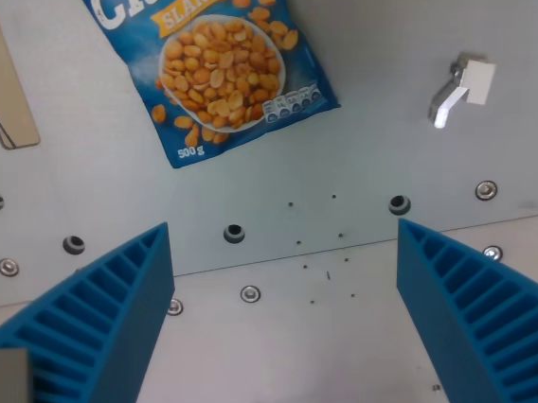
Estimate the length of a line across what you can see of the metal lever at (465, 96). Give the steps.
True span ~ 2.8 cm
Edge pixels: (446, 84), (479, 104)
Span in pixels = sqrt((479 - 446)**2 + (104 - 84)**2) = 39 px
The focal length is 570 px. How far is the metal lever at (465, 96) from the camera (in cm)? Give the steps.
Depth = focal length * true span / span in pixels = 570 * 2.8 / 39 = 40.9 cm
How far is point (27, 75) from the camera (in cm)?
42.7
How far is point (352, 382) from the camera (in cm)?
53.7
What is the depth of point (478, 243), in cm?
48.6
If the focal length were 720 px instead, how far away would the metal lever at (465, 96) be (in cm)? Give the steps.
Depth = focal length * true span / span in pixels = 720 * 2.8 / 39 = 51.7 cm
